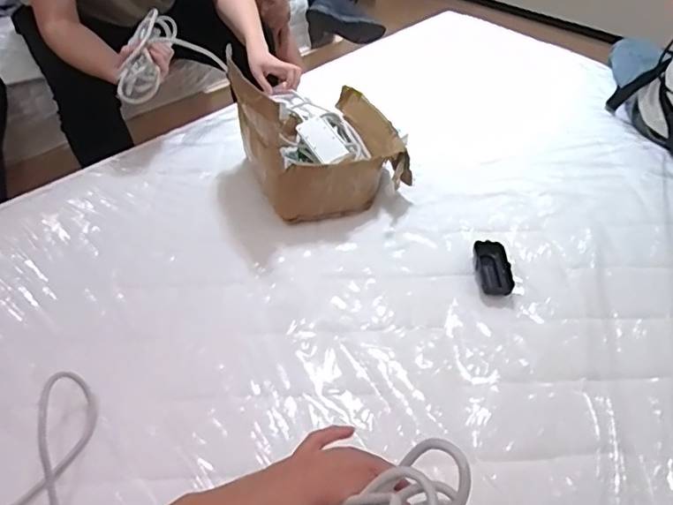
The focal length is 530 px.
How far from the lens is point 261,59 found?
1.305m

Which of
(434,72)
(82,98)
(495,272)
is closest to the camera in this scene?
(495,272)

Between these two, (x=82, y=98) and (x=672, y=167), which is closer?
(x=672, y=167)

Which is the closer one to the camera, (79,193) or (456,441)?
(456,441)

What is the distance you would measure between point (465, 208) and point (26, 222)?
0.808 meters

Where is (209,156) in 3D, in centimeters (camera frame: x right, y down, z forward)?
(-26.7, -20.2, 112.5)

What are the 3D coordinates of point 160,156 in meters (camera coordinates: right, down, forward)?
(-0.370, -0.201, 1.120)

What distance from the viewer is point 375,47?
5.193 feet

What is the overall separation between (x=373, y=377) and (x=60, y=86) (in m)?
1.061

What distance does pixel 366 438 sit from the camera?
2.194ft

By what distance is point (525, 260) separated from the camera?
2.989 ft

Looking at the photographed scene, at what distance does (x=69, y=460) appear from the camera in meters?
0.639

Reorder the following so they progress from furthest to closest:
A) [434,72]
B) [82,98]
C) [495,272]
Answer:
[434,72] > [82,98] > [495,272]

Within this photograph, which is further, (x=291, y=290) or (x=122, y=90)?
(x=122, y=90)

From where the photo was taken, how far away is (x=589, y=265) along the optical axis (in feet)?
2.977

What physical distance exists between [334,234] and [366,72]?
0.713 metres

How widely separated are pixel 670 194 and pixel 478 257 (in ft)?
1.555

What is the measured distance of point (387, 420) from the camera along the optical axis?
69.0cm

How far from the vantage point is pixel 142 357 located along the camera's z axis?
76.1cm

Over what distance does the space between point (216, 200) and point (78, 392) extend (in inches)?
17.15

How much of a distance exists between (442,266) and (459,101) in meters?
0.770

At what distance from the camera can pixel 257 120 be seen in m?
0.883

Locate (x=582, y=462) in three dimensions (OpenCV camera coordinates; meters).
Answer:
(0.302, 0.257, 0.654)
